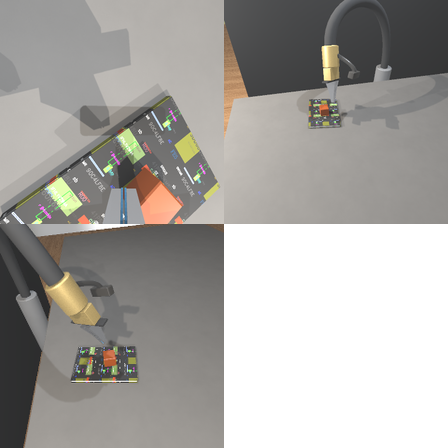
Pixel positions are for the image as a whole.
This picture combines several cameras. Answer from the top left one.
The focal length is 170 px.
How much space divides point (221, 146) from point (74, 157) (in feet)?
0.549

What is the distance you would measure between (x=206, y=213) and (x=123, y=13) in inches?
9.26

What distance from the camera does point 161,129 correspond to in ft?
0.547

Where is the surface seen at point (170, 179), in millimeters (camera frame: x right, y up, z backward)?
(59, -68, -172)

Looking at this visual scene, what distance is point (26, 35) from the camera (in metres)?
0.143

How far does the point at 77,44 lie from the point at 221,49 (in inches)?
6.28

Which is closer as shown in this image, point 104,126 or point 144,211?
point 144,211

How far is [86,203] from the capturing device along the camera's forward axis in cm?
15.3

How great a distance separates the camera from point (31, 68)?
14.5cm

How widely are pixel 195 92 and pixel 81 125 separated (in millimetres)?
126

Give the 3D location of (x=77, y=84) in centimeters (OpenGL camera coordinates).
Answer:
(-3.0, 2.4, -15.4)

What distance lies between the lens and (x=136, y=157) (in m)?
0.162

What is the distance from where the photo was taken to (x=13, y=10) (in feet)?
0.459

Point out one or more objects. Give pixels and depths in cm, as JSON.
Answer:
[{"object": "book", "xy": [117, 167], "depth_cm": 15.8}, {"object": "block", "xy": [154, 198], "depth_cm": 13.2}]

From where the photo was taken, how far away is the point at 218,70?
0.627 ft

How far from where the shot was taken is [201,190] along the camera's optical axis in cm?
18.3
